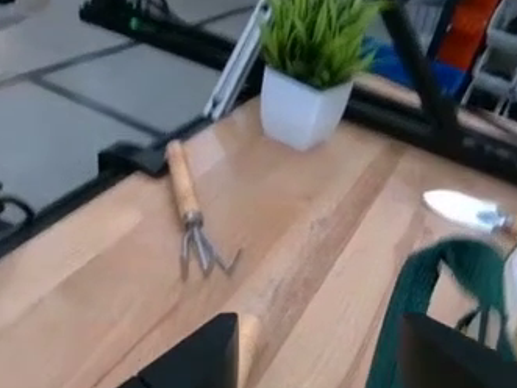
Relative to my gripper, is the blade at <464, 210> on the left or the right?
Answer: Right.
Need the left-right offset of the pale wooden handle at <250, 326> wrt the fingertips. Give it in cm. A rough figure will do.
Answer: Left: 2 centimeters.
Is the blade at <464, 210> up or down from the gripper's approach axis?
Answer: Down.
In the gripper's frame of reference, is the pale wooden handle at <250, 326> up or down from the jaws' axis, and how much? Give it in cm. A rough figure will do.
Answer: Down: 9 centimeters.
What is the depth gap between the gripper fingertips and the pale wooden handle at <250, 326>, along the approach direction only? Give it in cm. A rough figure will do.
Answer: Roughly 17 centimeters.
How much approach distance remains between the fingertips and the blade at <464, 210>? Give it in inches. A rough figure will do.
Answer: Roughly 14 inches.
